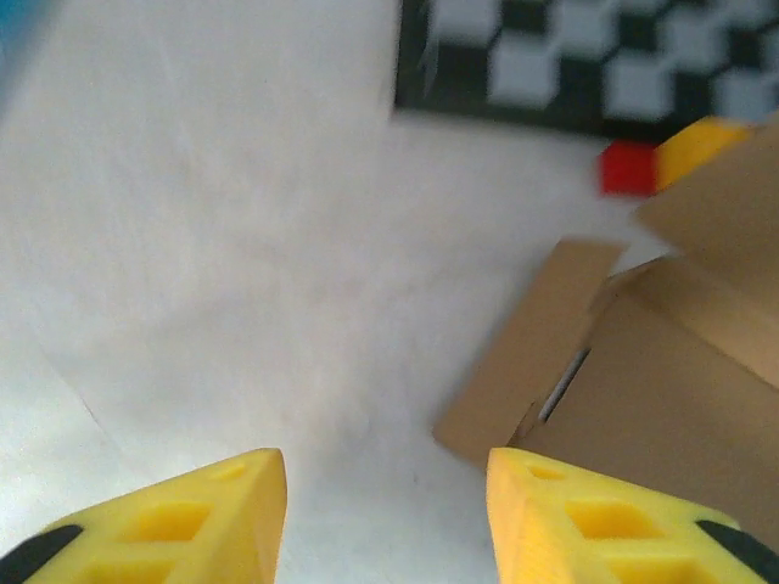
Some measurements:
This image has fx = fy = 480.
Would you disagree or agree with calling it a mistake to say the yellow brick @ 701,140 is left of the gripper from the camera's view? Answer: agree
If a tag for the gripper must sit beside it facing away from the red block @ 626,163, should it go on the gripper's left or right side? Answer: left
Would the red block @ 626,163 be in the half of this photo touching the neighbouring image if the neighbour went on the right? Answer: yes
